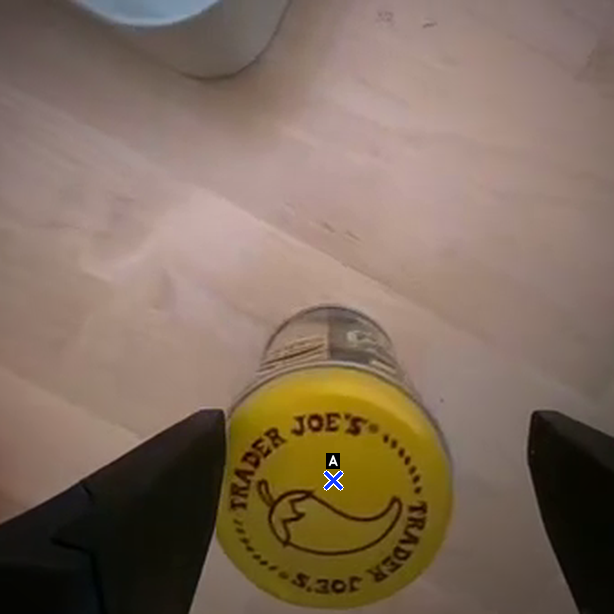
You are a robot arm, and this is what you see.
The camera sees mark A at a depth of 11 centimetres.
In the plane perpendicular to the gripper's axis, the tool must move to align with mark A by 1 centimetre left and 1 centimetre down.
